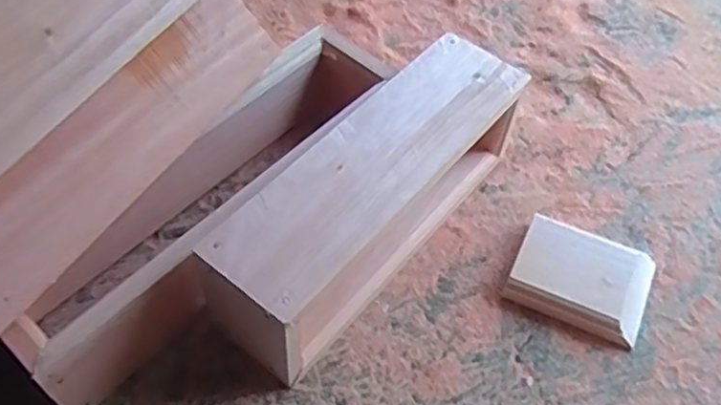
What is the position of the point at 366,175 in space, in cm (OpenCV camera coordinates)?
(0.6, -2.6, 64.3)

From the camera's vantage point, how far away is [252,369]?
2.179 feet

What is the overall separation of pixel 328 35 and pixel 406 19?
9.60 inches

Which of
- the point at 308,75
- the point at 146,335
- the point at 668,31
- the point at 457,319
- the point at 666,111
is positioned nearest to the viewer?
the point at 146,335

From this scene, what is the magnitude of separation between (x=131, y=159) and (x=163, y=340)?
181mm

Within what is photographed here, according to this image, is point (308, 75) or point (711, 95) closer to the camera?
point (308, 75)

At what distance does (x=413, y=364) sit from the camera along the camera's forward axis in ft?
2.227

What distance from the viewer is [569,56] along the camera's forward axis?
969 mm

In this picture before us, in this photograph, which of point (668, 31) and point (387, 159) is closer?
point (387, 159)

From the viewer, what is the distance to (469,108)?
0.702 metres

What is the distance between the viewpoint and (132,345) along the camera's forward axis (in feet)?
2.078

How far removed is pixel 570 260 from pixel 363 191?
24.7 cm

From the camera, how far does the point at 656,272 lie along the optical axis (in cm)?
74.5

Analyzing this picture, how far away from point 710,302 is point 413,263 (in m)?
0.324

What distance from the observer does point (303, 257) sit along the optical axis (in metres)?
0.583

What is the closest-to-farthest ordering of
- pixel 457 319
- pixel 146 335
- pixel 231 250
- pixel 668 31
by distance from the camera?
1. pixel 231 250
2. pixel 146 335
3. pixel 457 319
4. pixel 668 31

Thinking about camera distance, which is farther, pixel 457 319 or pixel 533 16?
pixel 533 16

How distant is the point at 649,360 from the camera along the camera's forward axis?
0.685 m

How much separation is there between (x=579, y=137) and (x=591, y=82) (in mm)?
109

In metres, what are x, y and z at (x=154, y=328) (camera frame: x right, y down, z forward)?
(-0.197, 0.120, 0.644)

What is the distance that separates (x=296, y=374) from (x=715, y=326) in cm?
44.3

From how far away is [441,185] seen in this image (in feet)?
2.514

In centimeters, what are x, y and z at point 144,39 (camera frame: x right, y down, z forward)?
(-19.5, -14.8, 61.0)
